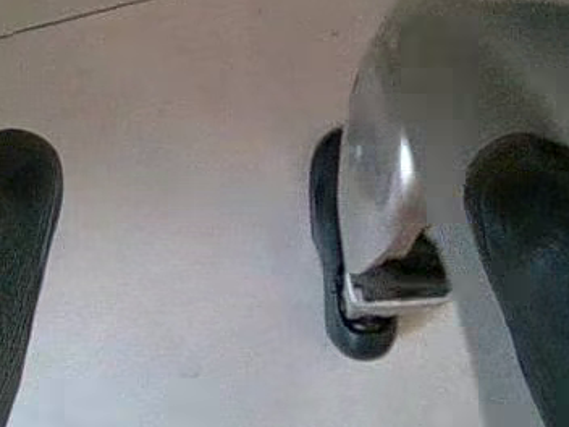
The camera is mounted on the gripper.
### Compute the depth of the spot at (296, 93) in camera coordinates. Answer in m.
0.56 meters

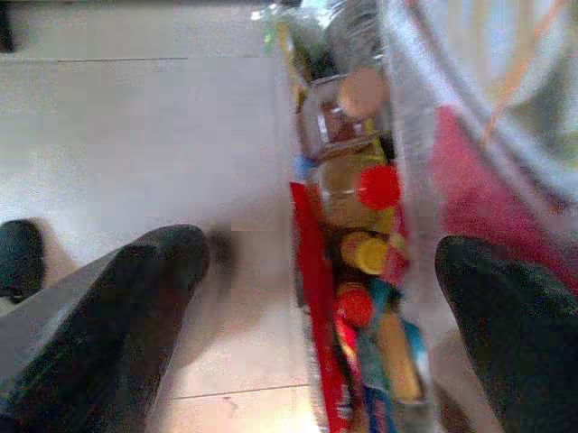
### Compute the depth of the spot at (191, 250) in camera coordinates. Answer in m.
0.09 meters

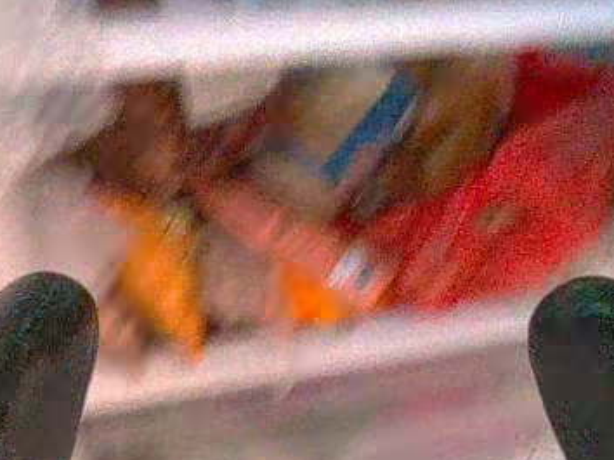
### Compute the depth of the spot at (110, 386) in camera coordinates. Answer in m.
0.42 meters

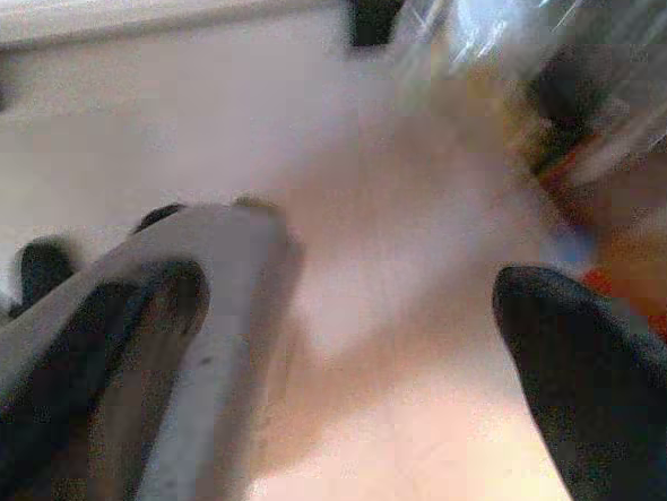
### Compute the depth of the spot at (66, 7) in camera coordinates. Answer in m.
0.50 meters

